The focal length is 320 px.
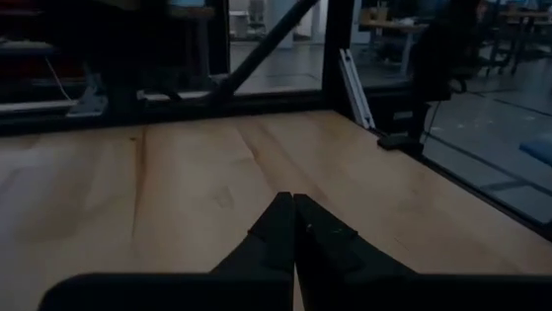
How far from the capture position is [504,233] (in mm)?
278

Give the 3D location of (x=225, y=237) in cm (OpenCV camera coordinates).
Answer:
(-4.2, 6.8, 26.3)

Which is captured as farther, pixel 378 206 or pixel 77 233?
pixel 378 206

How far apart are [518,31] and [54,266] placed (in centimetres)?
525.3

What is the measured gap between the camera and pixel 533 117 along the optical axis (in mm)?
3277

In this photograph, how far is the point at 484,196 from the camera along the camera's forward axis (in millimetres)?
333

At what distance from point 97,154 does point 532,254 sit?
45.8cm

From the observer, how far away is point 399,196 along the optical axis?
328mm

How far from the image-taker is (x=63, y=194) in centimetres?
31.2

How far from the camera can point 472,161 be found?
2317 millimetres

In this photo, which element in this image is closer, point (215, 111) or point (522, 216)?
point (522, 216)

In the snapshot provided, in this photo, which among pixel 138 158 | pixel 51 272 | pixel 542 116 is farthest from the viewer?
pixel 542 116

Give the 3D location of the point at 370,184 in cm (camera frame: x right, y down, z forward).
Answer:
(10.3, 3.1, 34.9)

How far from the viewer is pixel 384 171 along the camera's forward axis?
37.7 cm

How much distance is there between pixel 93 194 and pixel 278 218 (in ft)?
0.968

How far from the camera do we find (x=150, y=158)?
391mm

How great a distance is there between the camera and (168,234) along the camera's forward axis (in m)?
0.263

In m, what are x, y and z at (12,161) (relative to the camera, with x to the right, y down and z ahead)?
(-0.316, 0.007, 0.372)

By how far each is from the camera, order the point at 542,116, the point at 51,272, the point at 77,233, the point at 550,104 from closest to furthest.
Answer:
the point at 51,272 < the point at 77,233 < the point at 542,116 < the point at 550,104

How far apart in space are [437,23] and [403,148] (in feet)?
1.103

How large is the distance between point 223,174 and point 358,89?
295mm

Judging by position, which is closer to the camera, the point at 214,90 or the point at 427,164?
the point at 427,164

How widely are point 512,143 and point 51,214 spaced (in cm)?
320.4
